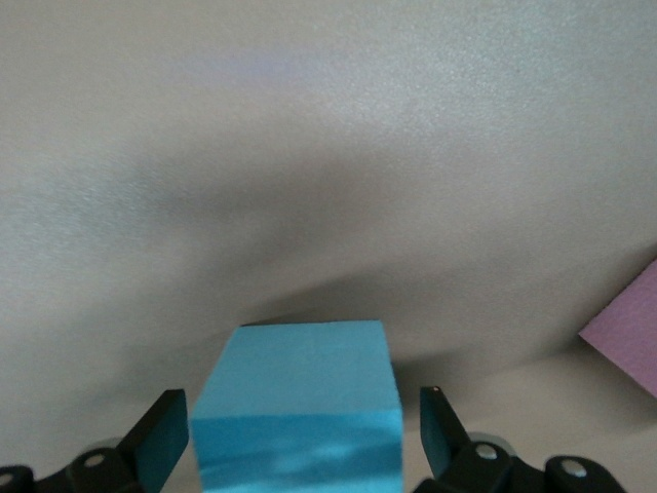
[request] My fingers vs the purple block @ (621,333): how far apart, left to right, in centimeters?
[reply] Should be 11.8 centimeters right.
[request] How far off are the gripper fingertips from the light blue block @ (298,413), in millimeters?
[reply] About 56 millimeters straight-line.
